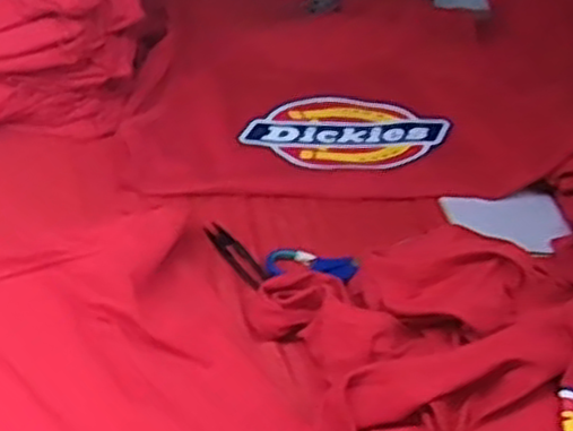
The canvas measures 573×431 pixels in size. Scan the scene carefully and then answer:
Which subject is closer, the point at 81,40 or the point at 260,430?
the point at 260,430

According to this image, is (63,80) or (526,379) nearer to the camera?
(526,379)

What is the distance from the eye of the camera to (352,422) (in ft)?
2.00

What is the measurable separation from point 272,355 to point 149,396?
0.375ft

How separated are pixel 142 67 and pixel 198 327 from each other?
1.186 feet

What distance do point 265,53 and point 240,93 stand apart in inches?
2.72

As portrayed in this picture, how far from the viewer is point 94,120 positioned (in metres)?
0.84

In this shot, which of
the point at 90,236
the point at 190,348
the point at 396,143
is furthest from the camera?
the point at 396,143

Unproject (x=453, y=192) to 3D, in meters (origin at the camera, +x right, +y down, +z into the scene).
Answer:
(0.167, -0.021, 0.865)

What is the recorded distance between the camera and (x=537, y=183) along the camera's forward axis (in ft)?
2.83

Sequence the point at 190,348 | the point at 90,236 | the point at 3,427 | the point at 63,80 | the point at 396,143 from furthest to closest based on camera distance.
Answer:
the point at 396,143 > the point at 63,80 > the point at 90,236 > the point at 190,348 > the point at 3,427

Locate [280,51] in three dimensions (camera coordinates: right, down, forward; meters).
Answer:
(-0.010, -0.191, 0.977)

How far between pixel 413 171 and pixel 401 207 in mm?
50

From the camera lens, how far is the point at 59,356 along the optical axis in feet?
2.08

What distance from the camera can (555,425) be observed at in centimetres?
57.8

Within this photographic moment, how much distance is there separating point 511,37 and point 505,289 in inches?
18.34

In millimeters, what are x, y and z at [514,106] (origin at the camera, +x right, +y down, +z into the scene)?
(237, -112, 918)

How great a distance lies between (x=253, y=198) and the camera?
81.6 cm

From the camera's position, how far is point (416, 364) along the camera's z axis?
60.8 cm

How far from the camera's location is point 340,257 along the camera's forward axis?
0.77 metres

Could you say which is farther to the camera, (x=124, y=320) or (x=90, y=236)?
(x=90, y=236)

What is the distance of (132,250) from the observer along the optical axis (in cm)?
69.9

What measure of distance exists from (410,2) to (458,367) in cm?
67.1
